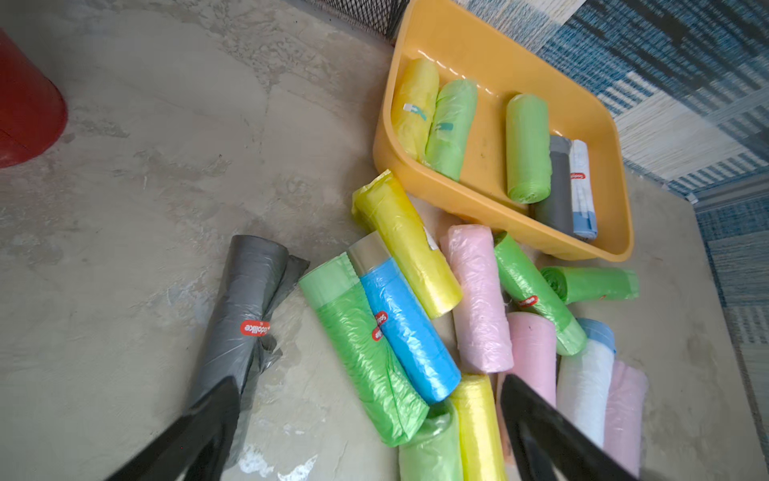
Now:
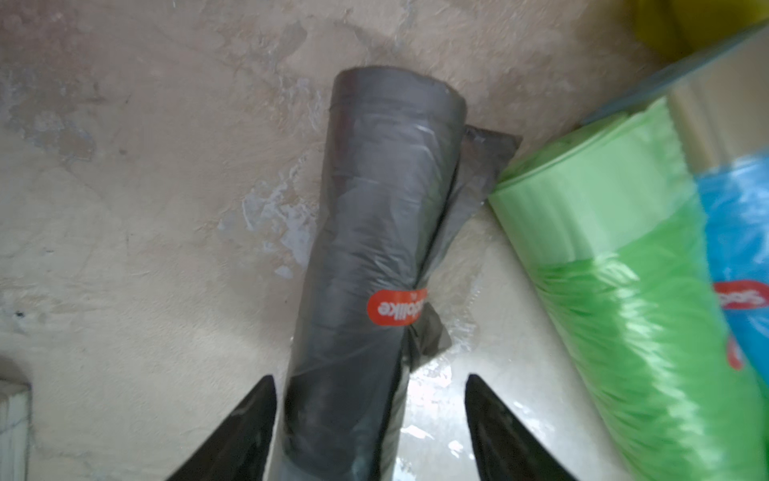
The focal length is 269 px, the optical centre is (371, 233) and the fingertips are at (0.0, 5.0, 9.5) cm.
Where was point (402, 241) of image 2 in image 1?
[257, 300]
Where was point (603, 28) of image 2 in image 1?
[347, 221]
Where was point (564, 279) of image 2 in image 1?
[321, 313]
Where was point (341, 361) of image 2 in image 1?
[224, 354]
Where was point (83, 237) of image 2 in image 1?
[29, 315]
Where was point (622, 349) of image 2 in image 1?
[341, 338]
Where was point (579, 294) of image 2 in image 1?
[326, 318]
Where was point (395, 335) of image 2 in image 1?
[251, 340]
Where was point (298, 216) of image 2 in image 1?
[203, 297]
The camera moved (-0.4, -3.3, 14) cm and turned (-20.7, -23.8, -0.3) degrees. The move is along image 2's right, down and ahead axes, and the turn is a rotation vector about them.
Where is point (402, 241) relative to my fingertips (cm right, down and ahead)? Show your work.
In image 1: (257, 300)
Lens distortion: small, but non-square pixels can throw off triangulation
Depth: about 7.7 cm
Right of the camera = (x - centre x) * depth / focal length = (402 - 371) * 7.7 / 269 = 0.9 cm
Down from the camera = (y - centre y) * depth / focal length = (241 - 233) * 7.7 / 269 = 0.2 cm
Offset = (right, down, depth) - fingertips = (0.9, 0.2, 7.7) - (0.0, 5.0, 9.5) = (0.9, -4.8, -1.8) cm
If I closed now, would that point be between the fingertips? no
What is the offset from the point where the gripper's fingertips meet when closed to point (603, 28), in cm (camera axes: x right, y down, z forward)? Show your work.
In image 1: (347, 221)
Lens distortion: small
With the camera's turn undone = (347, 221) rotated by (20.7, 23.8, 0.3) degrees = (467, 112)
Parallax in x = 467 - 603 = -136 px
Pixels from centre = 467 - 371 = 96 px
Depth = (focal length * move right - pixels from centre * move ahead) / parallax = (269 * (-0.4) - 96 * 14) / (-136) = (-107.6 - 1344) / (-136) = -1451.6 / (-136) = 10.7 cm
Right of the camera: about 9.3 cm
Down from the camera: about -7.7 cm
Offset = (right, down, depth) - fingertips = (9.3, -7.7, 10.7) - (0.0, 5.0, 9.5) = (9.3, -12.7, 1.2) cm
If I closed now, would that point be between the fingertips? no
